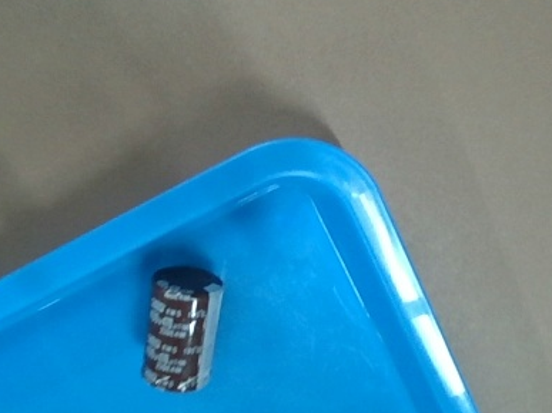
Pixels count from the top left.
Operator: Give me the longest visible dimension of the dark capacitor. (Unit: m)
Robot: 0.053 m
Operator: With the gripper opened to 0.07 m, will the dark capacitor fit between the fingers? (Y/N)
Robot: Y
